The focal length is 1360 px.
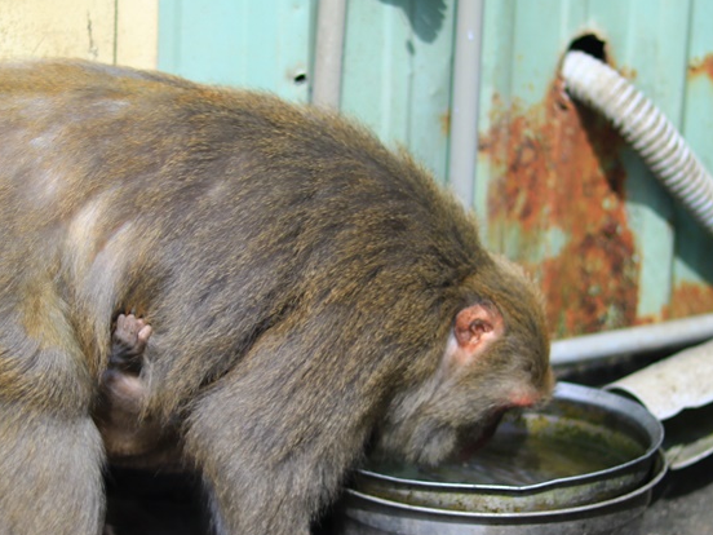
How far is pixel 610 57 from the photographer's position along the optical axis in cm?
548

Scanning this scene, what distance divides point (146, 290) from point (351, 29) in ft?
5.21

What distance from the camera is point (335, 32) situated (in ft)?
15.2

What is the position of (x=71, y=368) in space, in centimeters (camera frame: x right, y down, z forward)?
(-77, 27, 364)

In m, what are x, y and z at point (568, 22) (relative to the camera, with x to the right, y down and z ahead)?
(0.82, -0.95, 5.38)

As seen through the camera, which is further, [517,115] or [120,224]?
[517,115]

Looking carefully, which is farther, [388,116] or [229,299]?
[388,116]

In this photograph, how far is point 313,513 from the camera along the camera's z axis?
3858mm

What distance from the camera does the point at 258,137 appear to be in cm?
385

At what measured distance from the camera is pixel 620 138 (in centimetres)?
555

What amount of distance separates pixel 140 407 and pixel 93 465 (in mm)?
289

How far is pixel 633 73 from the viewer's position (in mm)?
5517

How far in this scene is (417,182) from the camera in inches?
159

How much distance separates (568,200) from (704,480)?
1.22 m

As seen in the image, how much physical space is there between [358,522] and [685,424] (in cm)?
160

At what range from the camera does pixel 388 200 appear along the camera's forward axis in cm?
392

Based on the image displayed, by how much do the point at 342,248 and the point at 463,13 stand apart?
4.74ft

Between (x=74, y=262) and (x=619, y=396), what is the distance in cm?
201

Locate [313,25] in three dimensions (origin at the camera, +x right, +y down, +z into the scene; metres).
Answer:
(-0.15, -0.84, 4.79)

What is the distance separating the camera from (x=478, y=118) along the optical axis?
16.6 feet

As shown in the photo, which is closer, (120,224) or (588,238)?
(120,224)
